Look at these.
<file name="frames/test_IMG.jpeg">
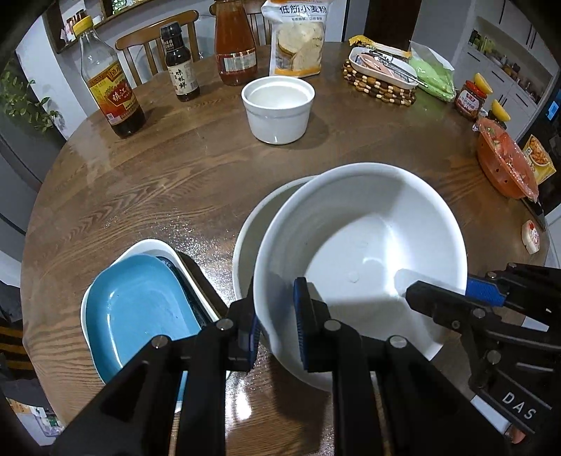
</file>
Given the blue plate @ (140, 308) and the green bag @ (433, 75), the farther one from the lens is the green bag.
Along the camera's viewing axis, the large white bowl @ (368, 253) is 130 mm out.
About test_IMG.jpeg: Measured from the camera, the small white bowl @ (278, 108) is 189 mm away.
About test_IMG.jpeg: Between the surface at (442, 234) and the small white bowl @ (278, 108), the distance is 179 mm.
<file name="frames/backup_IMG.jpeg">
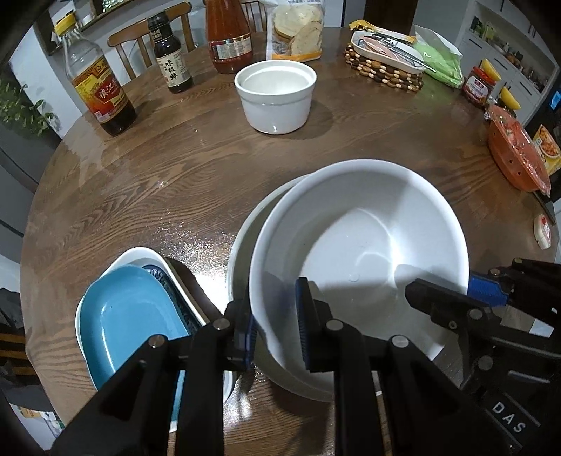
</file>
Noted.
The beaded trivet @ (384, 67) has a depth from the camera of 250 mm.
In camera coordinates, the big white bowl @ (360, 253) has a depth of 129 mm.
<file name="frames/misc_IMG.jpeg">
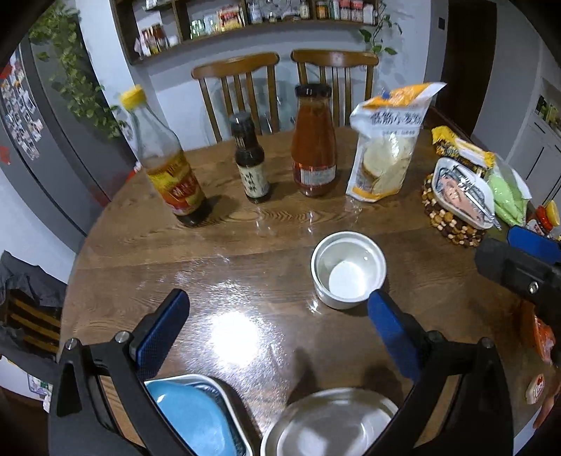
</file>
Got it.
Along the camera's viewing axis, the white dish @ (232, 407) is 168 mm out.
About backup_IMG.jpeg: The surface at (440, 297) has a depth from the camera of 80 mm.
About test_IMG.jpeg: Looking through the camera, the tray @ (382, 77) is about 283 mm away.
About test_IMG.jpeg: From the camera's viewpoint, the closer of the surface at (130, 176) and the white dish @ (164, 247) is the white dish @ (164, 247).
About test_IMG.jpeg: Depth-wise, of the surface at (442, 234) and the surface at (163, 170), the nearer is the surface at (442, 234).
